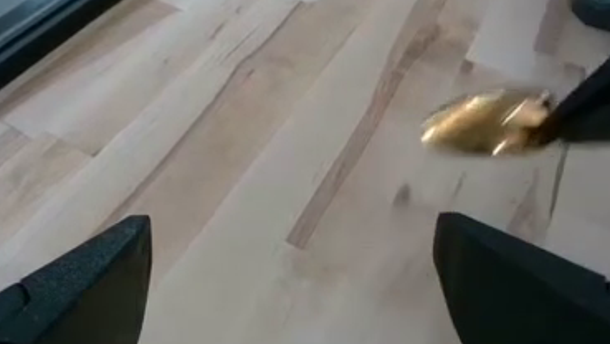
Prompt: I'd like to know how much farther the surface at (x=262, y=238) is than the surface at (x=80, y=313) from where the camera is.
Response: 241 mm

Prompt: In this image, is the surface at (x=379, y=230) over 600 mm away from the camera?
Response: No

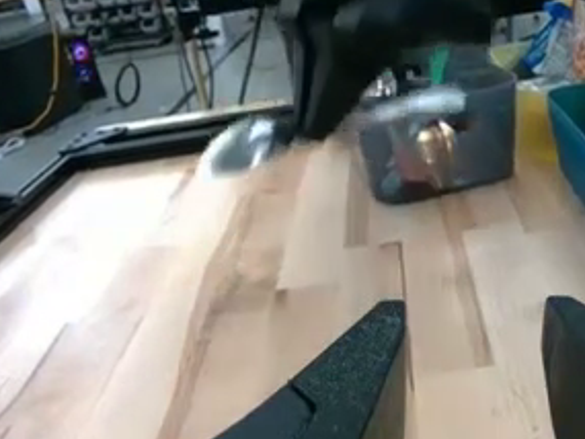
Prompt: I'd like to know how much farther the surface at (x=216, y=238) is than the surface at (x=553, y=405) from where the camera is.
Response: 466 mm

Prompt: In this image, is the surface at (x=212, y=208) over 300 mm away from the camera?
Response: Yes

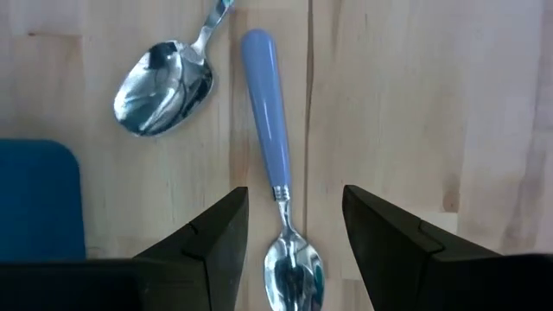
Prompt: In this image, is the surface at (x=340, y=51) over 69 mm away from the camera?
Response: Yes

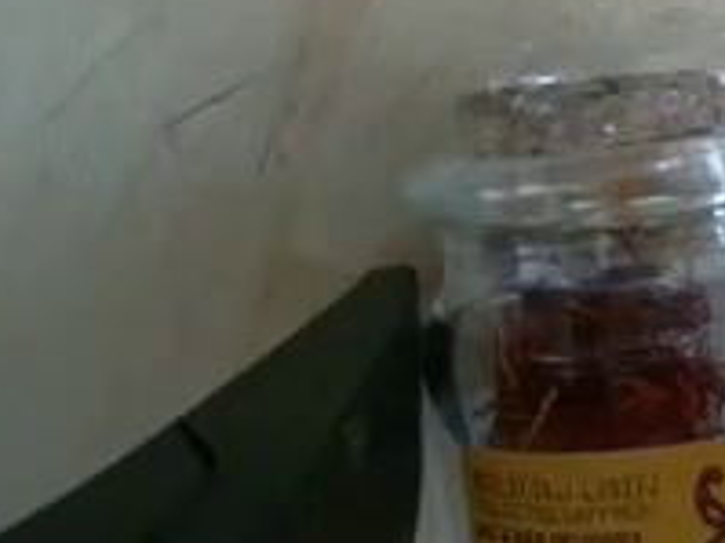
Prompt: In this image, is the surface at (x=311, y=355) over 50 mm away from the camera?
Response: Yes

